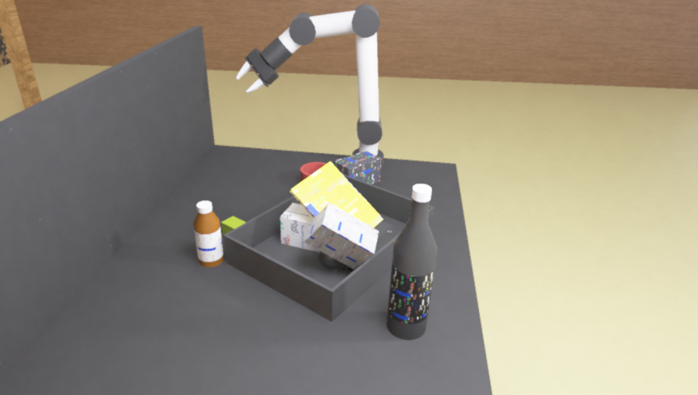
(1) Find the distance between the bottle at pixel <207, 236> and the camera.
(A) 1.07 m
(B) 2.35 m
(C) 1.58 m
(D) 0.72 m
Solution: (A) 1.07 m
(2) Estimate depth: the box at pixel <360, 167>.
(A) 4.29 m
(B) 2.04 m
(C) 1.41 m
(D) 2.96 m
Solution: (C) 1.41 m
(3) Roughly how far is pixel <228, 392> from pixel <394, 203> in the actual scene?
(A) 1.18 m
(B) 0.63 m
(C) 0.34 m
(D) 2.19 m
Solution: (B) 0.63 m
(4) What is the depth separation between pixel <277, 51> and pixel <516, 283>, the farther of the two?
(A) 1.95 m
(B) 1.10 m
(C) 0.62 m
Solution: (C) 0.62 m
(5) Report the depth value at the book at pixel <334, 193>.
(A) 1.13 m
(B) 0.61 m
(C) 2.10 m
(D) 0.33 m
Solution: (A) 1.13 m
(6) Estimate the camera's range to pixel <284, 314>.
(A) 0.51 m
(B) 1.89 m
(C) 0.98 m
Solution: (C) 0.98 m
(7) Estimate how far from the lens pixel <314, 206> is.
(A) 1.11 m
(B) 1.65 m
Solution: (A) 1.11 m
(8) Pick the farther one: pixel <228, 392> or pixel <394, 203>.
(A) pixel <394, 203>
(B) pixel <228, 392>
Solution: (A) pixel <394, 203>
